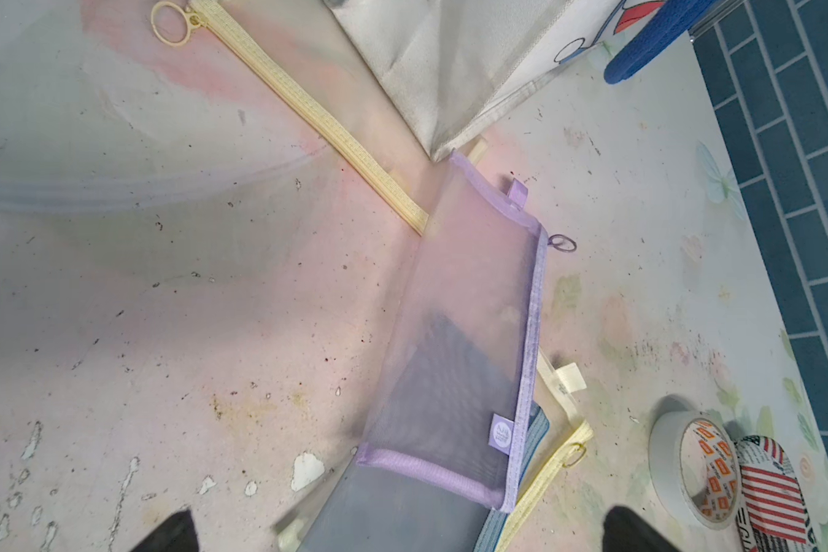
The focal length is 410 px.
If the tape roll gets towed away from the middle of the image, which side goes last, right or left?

Left

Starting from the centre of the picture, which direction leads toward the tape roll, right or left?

Right

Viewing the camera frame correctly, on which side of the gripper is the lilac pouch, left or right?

Right

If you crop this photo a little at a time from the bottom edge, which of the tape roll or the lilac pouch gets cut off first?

The tape roll

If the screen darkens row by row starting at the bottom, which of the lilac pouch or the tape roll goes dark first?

The tape roll

